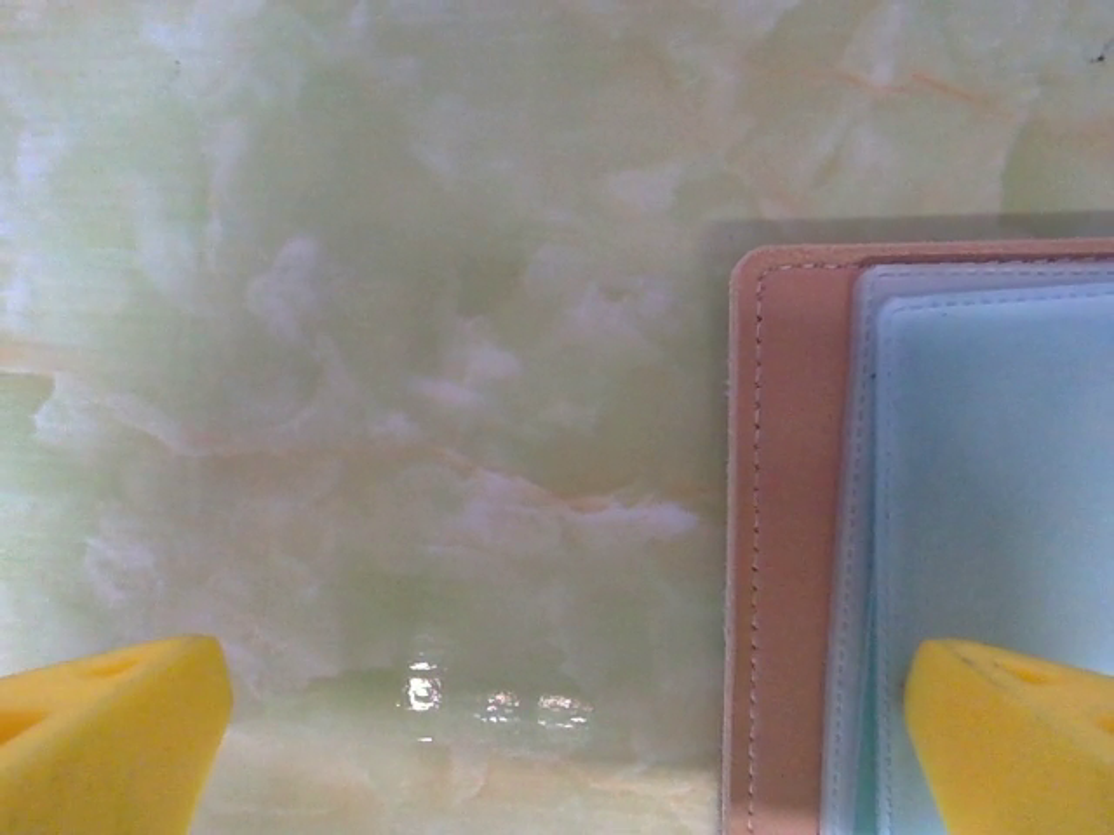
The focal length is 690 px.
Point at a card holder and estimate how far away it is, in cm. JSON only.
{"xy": [876, 792], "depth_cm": 10.1}
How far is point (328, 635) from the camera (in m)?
0.108
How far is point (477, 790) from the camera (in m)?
0.109
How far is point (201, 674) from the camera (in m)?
0.088
